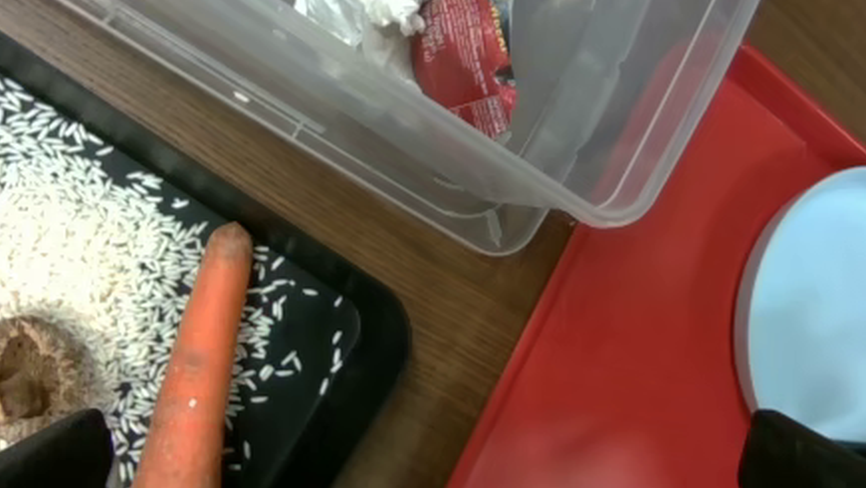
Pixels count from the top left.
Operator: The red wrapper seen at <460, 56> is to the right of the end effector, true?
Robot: yes
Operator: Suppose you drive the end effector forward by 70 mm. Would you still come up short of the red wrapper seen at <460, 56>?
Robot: yes
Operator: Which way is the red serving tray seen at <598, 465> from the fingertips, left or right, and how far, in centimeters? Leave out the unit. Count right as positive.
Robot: 8.3
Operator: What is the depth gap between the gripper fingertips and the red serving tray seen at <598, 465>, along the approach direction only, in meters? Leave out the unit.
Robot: 0.165
